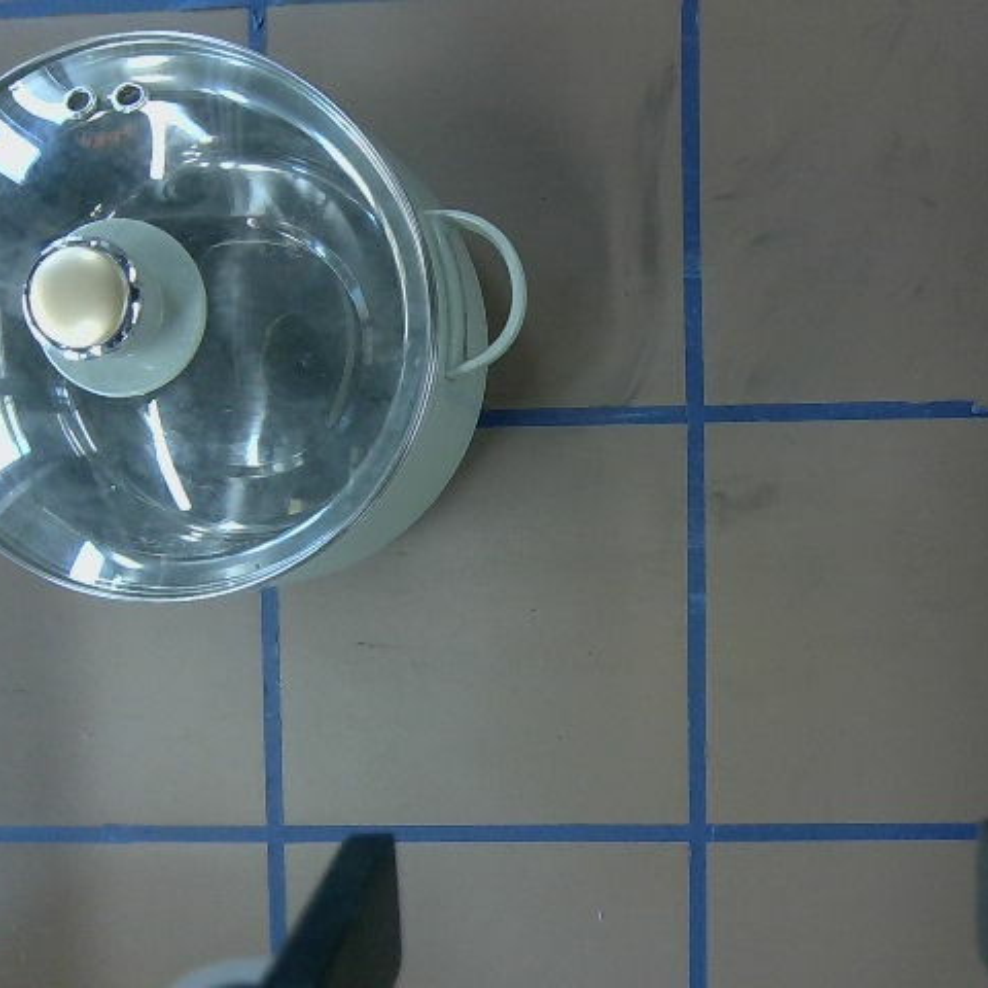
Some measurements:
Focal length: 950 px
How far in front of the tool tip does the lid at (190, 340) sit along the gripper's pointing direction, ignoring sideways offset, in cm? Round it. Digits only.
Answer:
22
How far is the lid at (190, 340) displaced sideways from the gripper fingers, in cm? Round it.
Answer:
18 left
